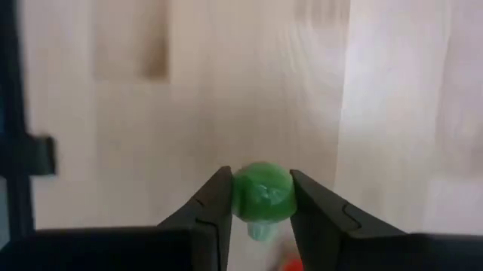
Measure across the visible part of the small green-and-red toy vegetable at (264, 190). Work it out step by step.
Actual span ≈ 3.4 cm
Edges: (264, 162), (264, 240)
Apparent span = 240 − 162 = 78 px
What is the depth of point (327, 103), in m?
0.127
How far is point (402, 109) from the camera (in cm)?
12.3
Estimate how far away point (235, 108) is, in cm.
13.3
